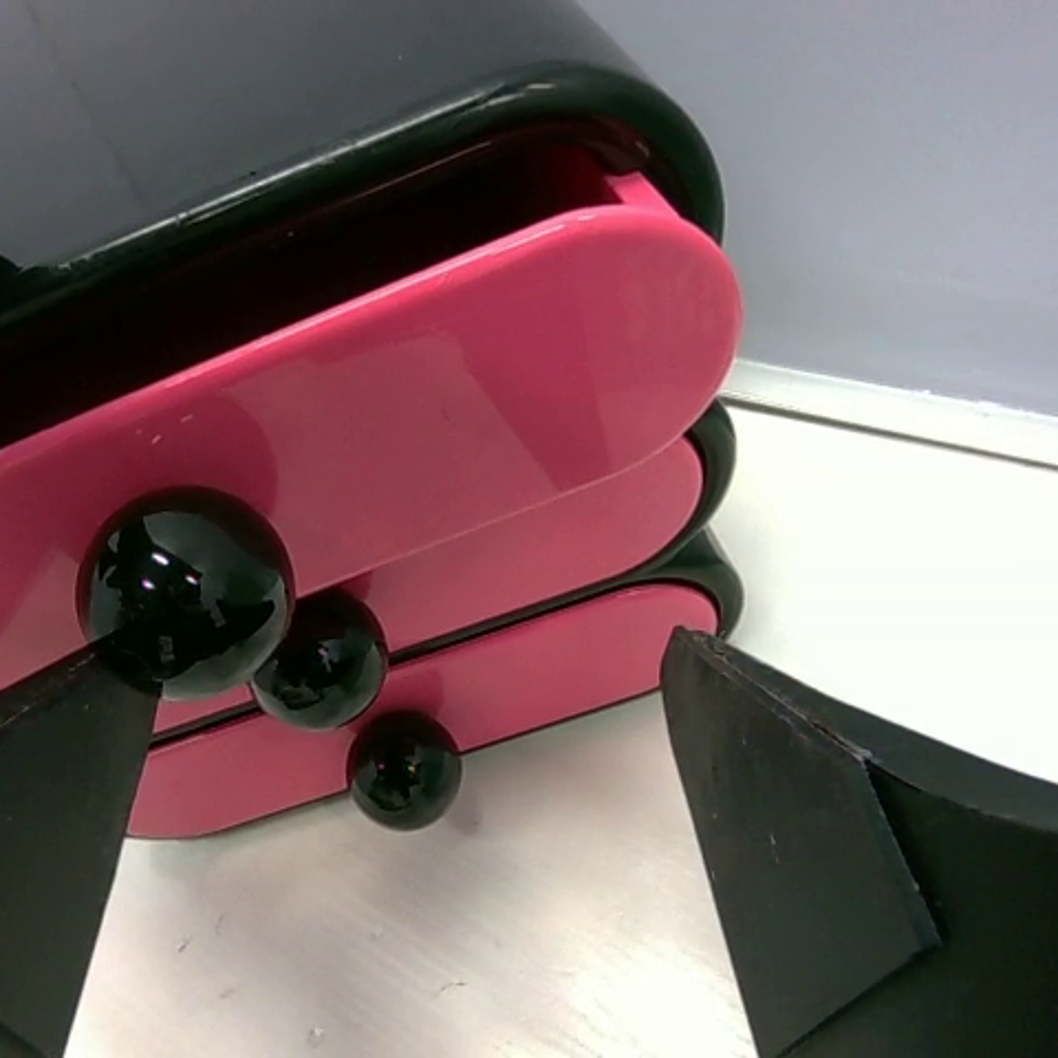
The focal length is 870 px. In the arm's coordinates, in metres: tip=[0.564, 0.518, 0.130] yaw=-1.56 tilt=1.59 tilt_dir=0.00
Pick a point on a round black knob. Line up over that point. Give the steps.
Round black knob: at (188, 578)
Where the gripper would land: (539, 882)
Gap right in the image ≈ -0.019 m
Gap up in the image ≈ -0.010 m (measured in the arm's xy plane; from this camera angle, the point appears above the landing spot)
Image right, in the arm's axes = (cos(yaw), sin(yaw)) = (cos(-1.56), sin(-1.56)) = (0.011, -1.000)
Image up, in the arm's axes = (-sin(yaw), cos(yaw)) = (1.000, 0.011)
Move = gap right × image right + gap up × image up = -0.019 × (0.011, -1.000) + (-0.010) × (1.000, 0.011) = (-0.010, 0.019) m
Target = tip + move = (0.564, 0.518) + (-0.010, 0.019) = (0.554, 0.537) m
Distance to move = √((-0.010)² + 0.019²) = 0.021 m
Lined up to begin with (within 0.02 m)? 0.021 ≥ 0.02, so no
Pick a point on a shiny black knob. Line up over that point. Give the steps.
Shiny black knob: at (320, 677)
Where the gripper would land: (539, 882)
Gap right in the image ≈ -0.025 m
Gap up in the image ≈ 0.012 m
Image right, in the arm's axes = (cos(yaw), sin(yaw)) = (cos(-1.56), sin(-1.56)) = (0.011, -1.000)
Image up, in the arm's axes = (-sin(yaw), cos(yaw)) = (1.000, 0.011)
Move = gap right × image right + gap up × image up = -0.025 × (0.011, -1.000) + 0.012 × (1.000, 0.011) = (0.012, 0.025) m
Target = tip + move = (0.564, 0.518) + (0.012, 0.025) = (0.576, 0.543) m
Distance to move = √(0.012² + 0.025²) = 0.028 m
Lined up to begin with (within 0.02 m)? 0.028 ≥ 0.02, so no
